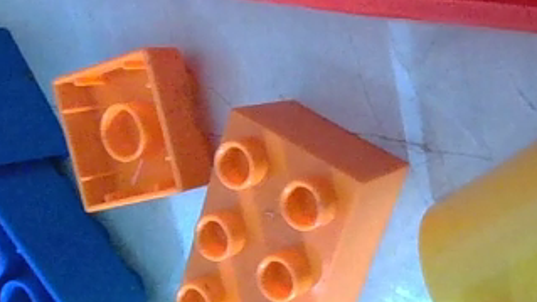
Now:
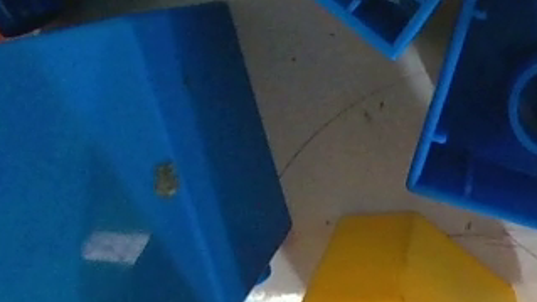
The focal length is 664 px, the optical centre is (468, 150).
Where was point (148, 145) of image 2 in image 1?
out of view
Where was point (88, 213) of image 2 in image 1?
out of view
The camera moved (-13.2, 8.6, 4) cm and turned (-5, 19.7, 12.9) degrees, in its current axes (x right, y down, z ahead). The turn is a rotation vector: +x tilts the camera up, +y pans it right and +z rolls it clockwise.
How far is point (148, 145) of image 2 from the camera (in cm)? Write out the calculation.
Same point in image 1: out of view, so can't triangulate
Estimated depth ≈ 7.5 cm
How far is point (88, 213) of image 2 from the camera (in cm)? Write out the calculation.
Same point in image 1: out of view, so can't triangulate
Estimated depth ≈ 7.7 cm
